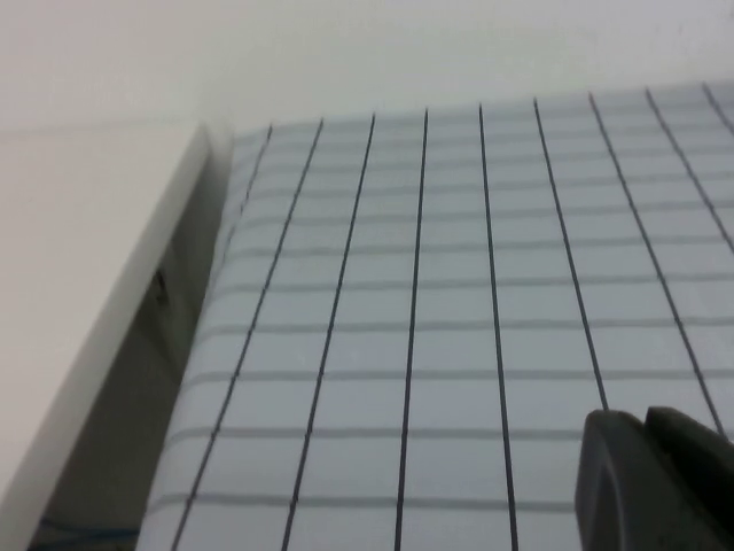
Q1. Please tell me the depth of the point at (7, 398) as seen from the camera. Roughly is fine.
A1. The point at (7, 398) is at a depth of 41 centimeters.

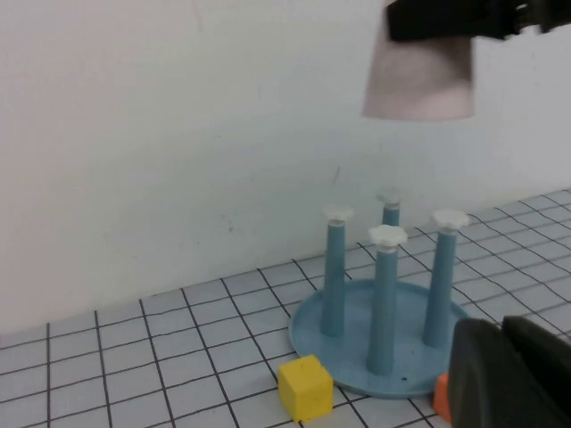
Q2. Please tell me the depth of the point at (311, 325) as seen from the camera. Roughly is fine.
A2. The point at (311, 325) is at a depth of 57 centimeters.

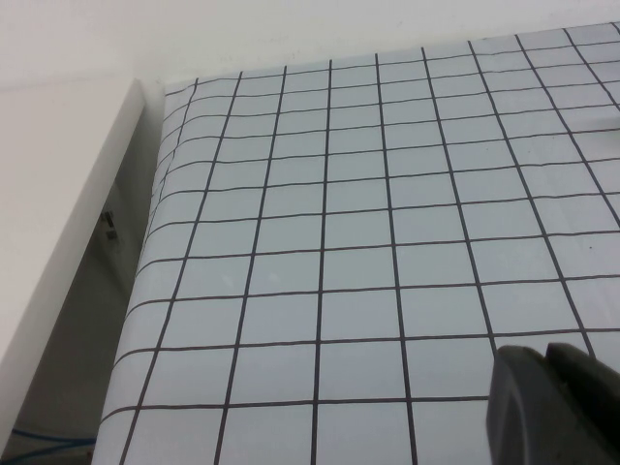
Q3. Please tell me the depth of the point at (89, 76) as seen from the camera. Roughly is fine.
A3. The point at (89, 76) is at a depth of 70 centimeters.

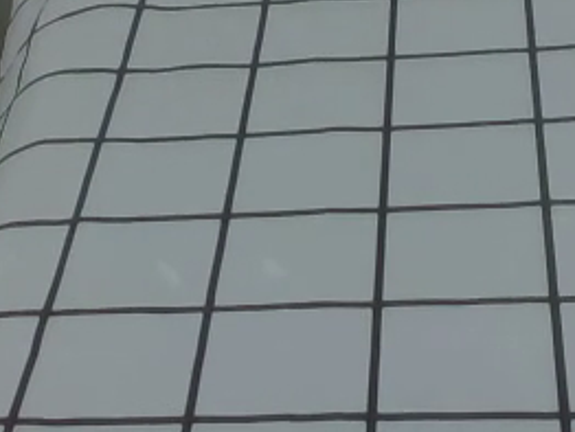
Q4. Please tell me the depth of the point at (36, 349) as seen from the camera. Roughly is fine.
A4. The point at (36, 349) is at a depth of 40 centimeters.

